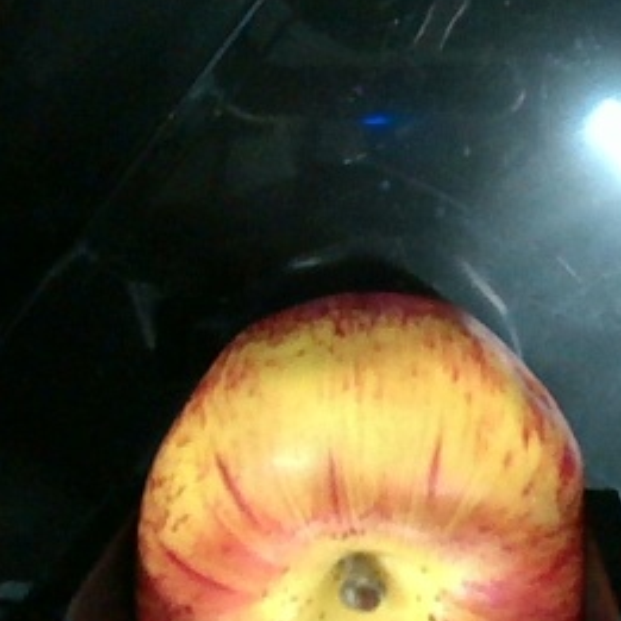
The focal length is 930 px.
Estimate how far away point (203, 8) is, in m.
0.16
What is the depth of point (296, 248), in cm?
18.4
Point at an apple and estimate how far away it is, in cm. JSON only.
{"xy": [358, 593], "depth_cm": 13.0}
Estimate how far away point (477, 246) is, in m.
0.19
